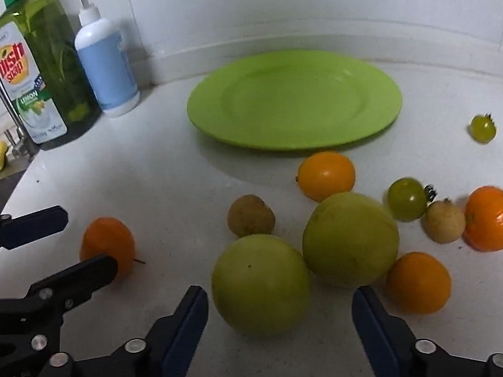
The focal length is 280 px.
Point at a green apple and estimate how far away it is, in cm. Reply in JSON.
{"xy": [261, 284], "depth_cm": 11.2}
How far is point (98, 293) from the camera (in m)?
0.16
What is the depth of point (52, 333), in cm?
7.6
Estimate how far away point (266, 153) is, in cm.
22.8
